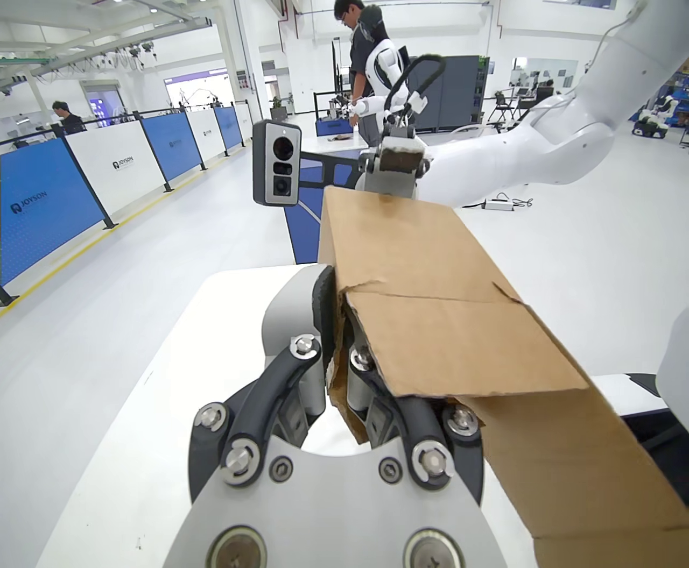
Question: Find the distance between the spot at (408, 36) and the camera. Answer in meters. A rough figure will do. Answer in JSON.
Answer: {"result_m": 6.1}

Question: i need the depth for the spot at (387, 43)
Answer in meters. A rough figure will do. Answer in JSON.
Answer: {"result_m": 1.8}

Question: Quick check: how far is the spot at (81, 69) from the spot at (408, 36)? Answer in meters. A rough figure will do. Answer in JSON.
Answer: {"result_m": 7.8}

